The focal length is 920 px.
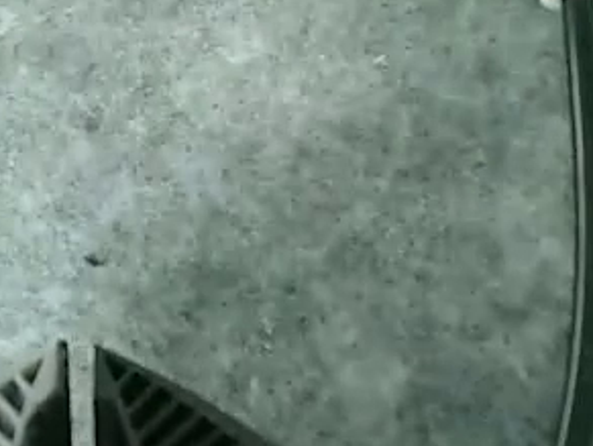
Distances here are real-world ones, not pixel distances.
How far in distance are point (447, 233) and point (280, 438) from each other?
0.041 metres

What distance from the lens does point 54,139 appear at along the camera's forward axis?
0.153 meters

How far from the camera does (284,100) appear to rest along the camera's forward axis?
0.151m

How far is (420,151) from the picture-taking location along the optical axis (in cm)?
14.8

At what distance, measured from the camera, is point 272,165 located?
15.0 cm

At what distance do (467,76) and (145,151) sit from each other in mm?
53

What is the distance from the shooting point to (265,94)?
0.151 meters

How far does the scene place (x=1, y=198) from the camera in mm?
152

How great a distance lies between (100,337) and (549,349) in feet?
0.226

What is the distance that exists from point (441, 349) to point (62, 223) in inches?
2.52

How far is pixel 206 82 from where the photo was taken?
153 millimetres

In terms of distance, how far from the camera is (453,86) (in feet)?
0.489

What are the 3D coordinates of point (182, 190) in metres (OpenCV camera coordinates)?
(-0.019, -0.005, 0.150)

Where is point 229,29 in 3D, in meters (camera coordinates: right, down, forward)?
(-0.011, -0.032, 0.154)

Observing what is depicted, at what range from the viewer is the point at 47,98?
0.154 meters

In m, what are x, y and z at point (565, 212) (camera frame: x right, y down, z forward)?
(0.040, -0.002, 0.145)

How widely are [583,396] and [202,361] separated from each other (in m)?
0.056

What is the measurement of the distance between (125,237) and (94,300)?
12 millimetres
